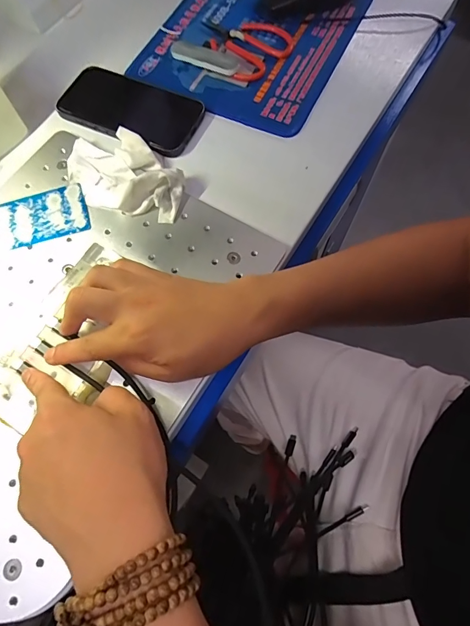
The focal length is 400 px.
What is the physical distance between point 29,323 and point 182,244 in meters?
0.14

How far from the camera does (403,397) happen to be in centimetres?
46.5

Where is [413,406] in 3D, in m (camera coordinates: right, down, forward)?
(0.197, 0.104, 0.450)

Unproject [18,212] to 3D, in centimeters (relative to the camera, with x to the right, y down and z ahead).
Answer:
(-20.2, -9.4, 35.9)

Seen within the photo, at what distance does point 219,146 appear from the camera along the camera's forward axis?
397 mm

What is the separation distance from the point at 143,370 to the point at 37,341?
9.3 cm

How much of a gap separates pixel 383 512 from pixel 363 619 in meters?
0.10

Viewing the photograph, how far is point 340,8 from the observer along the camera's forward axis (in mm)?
459

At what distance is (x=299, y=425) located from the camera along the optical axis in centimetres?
49.3

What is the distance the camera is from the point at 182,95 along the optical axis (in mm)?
409

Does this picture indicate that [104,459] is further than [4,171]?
No

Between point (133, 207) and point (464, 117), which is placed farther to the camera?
point (464, 117)

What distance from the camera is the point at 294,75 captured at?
0.42 metres

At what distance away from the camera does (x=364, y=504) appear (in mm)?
422

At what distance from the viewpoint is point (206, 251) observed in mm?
347

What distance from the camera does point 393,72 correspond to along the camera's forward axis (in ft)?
2.31

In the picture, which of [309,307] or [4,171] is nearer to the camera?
[309,307]

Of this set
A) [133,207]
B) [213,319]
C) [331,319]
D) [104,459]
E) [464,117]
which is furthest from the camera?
[464,117]

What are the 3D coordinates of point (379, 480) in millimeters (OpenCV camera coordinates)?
(150, 175, 423)

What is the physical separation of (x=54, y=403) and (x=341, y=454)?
1.102 ft

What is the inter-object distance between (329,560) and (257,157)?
42.3 centimetres

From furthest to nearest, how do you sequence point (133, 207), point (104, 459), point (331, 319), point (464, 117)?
point (464, 117), point (133, 207), point (331, 319), point (104, 459)

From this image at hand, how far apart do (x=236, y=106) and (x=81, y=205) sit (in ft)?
0.63
